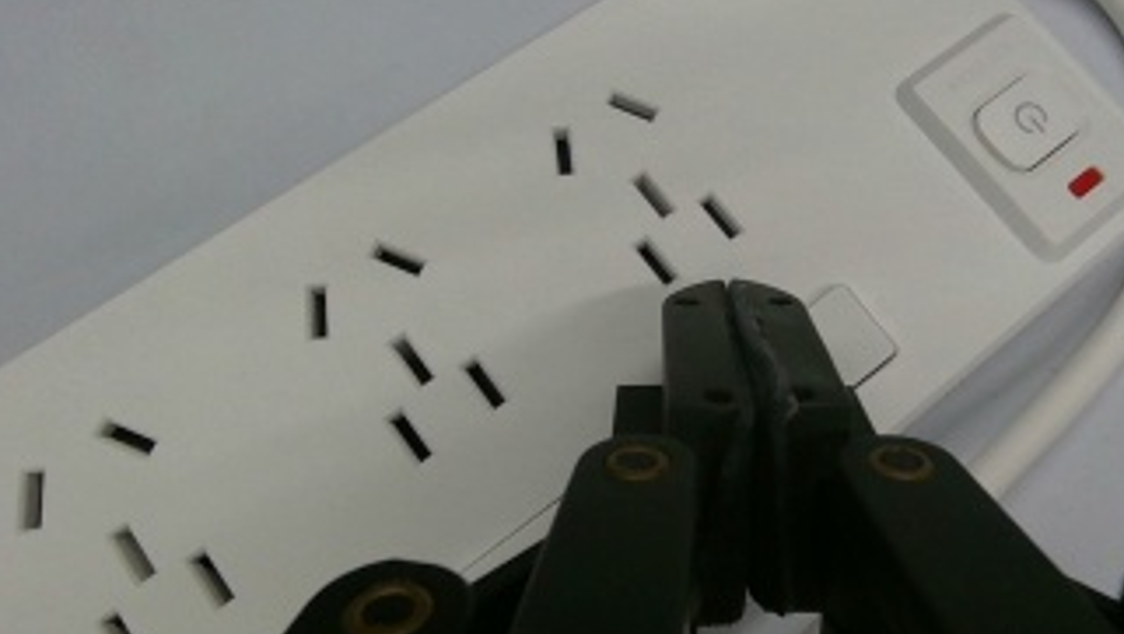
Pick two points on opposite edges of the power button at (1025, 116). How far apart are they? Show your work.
Real size ≈ 1.3 cm
Edge pixels: (1005, 91), (1053, 151)
Size in pixels = √((1053 - 1005)² + (151 - 91)²) = 77 px
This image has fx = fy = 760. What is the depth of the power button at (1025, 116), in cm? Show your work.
Depth = focal length · real size / size in pixels = 760 · 1.3 / 77 = 12.8 cm
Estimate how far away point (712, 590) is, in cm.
8.1
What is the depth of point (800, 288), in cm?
11.6
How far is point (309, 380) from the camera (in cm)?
10.8
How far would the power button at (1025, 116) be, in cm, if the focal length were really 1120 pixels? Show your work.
Depth = focal length · real size / size in pixels = 1120 · 1.3 / 77 = 18.9 cm
